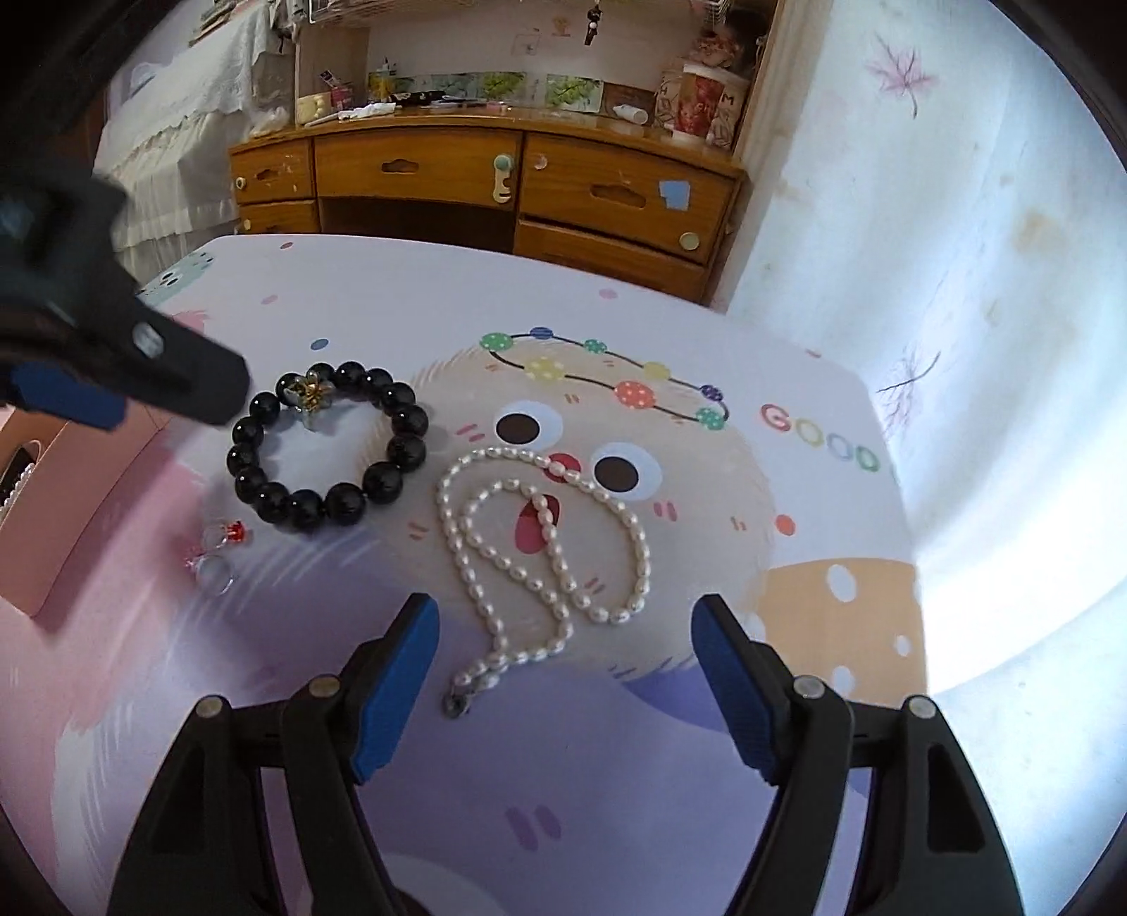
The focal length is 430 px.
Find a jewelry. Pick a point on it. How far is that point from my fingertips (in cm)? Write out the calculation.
Where the fingertips would meet: pixel (569, 604), depth ≈ 12.9 cm
Jewelry: pixel (463, 539), depth ≈ 14.6 cm
Forward = object depth − fingertip depth = 14.6 − 12.9 = 1.7 cm
Right of the fingertips ≈ -3.6 cm
Down from the fingertips ≈ -1.8 cm
Total distance = √(forward² + right² + down²) = √(1.7² + (-3.6)² + (-1.8)²) = 4.4 cm
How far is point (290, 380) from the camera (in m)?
0.163
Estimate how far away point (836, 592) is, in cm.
15.2
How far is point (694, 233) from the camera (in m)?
0.579
